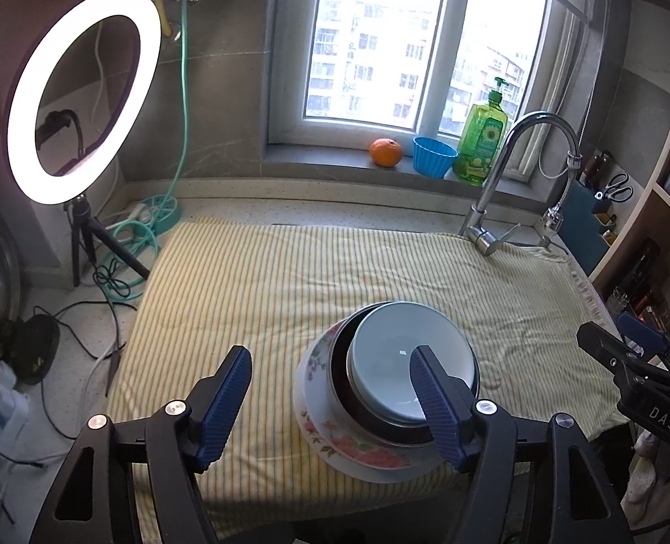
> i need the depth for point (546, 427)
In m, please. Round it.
0.06 m
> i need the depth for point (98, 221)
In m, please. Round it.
0.32 m
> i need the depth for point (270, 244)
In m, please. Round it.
0.47 m
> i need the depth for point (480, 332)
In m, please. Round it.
0.39 m
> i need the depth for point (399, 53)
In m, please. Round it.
0.54 m
